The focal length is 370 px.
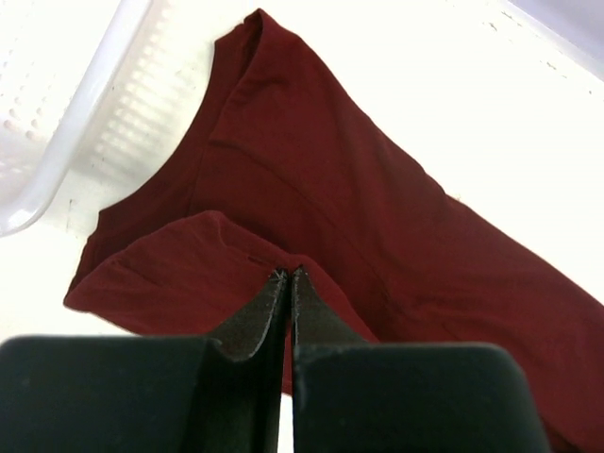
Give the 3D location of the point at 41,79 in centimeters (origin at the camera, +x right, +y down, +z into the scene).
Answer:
(-19.9, -11.1, 27.0)

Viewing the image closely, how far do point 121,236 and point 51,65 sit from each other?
0.136 m

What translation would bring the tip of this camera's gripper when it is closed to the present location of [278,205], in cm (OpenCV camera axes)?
(-1.6, -4.4, 15.7)

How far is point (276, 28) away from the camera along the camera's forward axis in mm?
285

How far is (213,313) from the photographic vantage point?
0.980 feet

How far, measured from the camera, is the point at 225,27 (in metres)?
0.287

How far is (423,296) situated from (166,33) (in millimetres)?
303

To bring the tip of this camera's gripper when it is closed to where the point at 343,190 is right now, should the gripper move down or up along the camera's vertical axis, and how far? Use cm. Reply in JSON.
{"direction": "up", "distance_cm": 5.8}

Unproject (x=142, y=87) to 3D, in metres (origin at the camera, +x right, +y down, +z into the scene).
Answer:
(-0.129, -0.110, 0.282)

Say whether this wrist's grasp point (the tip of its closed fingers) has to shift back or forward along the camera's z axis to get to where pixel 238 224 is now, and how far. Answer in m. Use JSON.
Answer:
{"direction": "forward", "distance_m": 0.153}

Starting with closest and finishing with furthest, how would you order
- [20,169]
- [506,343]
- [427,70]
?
[20,169]
[427,70]
[506,343]

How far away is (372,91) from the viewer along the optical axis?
1.017 ft

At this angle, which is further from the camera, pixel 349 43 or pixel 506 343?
pixel 506 343

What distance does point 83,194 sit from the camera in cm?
28.3

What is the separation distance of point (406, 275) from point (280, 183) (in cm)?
13.6

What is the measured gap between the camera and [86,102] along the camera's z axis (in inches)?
9.35

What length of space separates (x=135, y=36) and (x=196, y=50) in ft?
0.144

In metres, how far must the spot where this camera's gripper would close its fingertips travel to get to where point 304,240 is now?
0.164

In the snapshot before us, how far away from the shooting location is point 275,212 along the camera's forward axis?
1.003ft

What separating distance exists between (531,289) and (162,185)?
1.136ft

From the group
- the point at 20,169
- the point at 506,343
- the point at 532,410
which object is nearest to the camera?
the point at 532,410

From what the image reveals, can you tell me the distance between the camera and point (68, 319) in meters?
0.291

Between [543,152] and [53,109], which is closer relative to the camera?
[53,109]

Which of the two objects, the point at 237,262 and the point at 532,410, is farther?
the point at 237,262

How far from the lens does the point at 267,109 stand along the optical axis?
0.966 ft

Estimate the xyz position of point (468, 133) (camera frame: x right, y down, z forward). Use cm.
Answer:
(14.4, -8.6, 32.8)

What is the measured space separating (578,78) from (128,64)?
1.308ft
